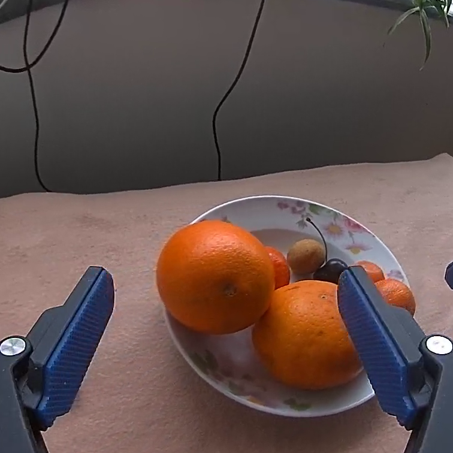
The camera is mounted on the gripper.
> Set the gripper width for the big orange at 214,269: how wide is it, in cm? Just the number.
6
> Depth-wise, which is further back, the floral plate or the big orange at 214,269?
floral plate
